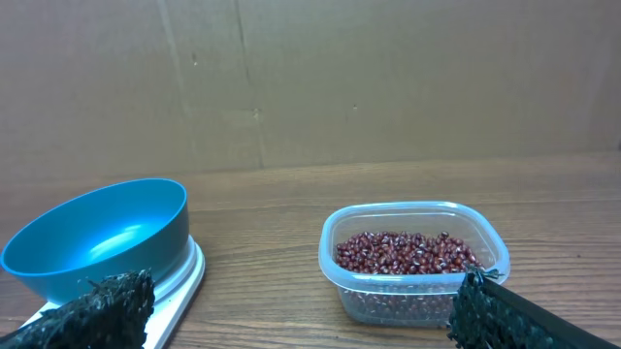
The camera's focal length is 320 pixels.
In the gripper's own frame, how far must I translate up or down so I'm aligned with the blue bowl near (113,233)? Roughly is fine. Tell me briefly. It's 158 mm down in the gripper's frame.
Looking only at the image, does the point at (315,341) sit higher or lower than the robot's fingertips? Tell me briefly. The point at (315,341) is lower in the image.
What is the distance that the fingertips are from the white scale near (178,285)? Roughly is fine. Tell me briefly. approx 286 mm
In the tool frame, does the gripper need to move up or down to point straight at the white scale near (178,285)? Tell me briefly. Go down.
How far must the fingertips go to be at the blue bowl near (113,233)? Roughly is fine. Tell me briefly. Distance is 383 mm.
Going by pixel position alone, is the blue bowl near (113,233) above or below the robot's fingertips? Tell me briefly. The blue bowl near (113,233) appears above the robot's fingertips in the frame.
